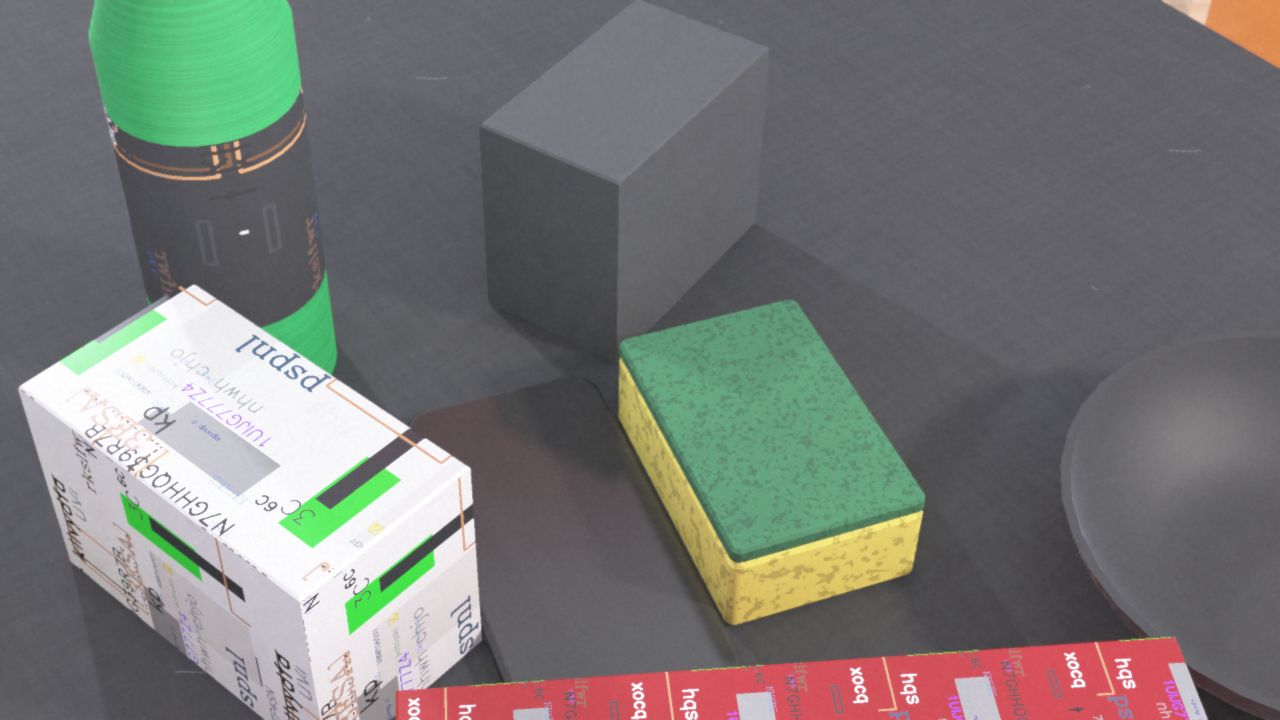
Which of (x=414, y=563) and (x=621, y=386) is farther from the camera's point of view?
(x=621, y=386)

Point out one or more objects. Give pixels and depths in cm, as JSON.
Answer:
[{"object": "phone", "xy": [573, 541], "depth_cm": 56.7}]

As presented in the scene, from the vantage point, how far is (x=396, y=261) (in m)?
0.677

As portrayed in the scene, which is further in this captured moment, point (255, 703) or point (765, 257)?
point (765, 257)

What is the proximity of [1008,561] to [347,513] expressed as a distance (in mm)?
218

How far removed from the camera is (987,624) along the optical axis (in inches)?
21.91

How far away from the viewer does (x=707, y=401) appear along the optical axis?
0.574 meters

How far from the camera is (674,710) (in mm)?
451

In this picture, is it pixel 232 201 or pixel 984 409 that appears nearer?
pixel 232 201

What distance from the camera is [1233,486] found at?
59.4cm

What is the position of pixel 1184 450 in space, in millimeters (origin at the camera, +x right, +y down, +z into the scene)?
(179, 30, 594)

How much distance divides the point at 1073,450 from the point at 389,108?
333 mm

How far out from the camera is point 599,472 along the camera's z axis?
0.589m

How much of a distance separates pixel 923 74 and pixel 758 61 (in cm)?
15.7

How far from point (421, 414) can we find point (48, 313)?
0.152m

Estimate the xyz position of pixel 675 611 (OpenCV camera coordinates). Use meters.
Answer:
(0.011, 0.076, 0.548)

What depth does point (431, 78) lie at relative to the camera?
2.509 feet

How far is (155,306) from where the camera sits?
540mm
